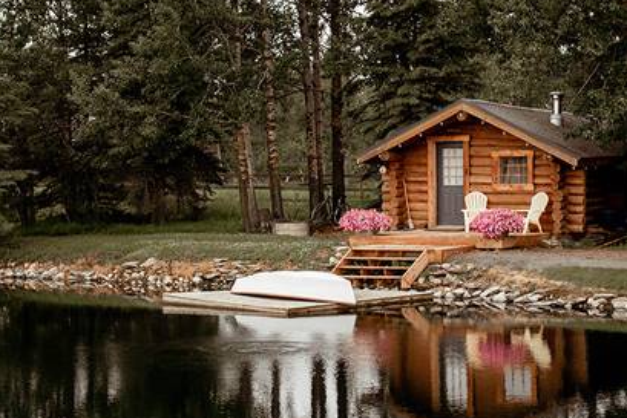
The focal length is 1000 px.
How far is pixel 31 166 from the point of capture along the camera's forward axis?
3594 centimetres

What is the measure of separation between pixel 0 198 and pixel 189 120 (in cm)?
755

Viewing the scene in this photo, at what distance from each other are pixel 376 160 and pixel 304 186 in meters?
23.4

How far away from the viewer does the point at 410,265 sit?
24.6 metres

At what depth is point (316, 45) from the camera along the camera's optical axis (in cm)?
3268

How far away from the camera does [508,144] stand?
90.9ft

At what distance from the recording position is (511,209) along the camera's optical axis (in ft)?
89.3

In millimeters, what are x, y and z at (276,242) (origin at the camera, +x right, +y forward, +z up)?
(-1001, 27678, -909)

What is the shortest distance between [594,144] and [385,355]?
14927 mm

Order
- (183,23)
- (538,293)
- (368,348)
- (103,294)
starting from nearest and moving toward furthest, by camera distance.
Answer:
(368,348) < (538,293) < (103,294) < (183,23)

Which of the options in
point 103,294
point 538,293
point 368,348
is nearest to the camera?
point 368,348

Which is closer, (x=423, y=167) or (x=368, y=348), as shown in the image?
(x=368, y=348)

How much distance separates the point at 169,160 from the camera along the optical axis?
113 ft

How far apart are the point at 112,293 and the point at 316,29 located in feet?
38.1

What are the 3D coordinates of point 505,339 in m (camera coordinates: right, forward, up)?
(3.37, 17.75, -2.28)

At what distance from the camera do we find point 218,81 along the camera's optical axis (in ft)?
104

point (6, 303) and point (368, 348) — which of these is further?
point (6, 303)

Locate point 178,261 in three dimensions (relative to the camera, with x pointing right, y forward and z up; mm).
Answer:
(-3691, 27798, -1411)

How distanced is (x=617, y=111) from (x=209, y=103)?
1330cm

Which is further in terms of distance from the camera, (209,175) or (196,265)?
(209,175)

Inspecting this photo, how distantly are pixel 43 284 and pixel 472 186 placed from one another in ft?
40.6

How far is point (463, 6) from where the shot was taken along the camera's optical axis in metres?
28.7

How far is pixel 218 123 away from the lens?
3175cm
